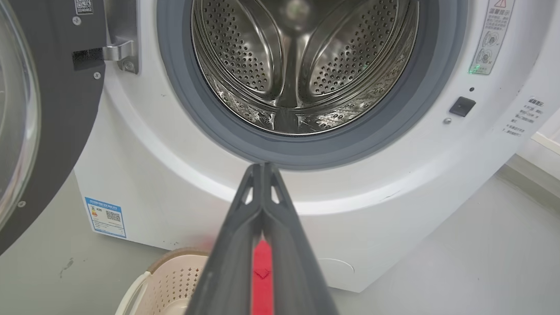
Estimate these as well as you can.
Along the camera's viewing axis, point (445, 14) is twenty-six centimetres out.
The z-distance from the camera to point (47, 38) is twenty centimetres.
From the look of it, point (146, 274) is thirty-seven centimetres from the camera.
The estimated depth of point (388, 192) from the camera is forty centimetres.
When point (359, 145) and point (500, 305) are compared by camera distance, the farther is point (500, 305).
From the look of it, point (426, 68) is thirty centimetres from the camera.
Measured in 3D, the distance from point (388, 192) to point (47, 38) is forty-five centimetres.
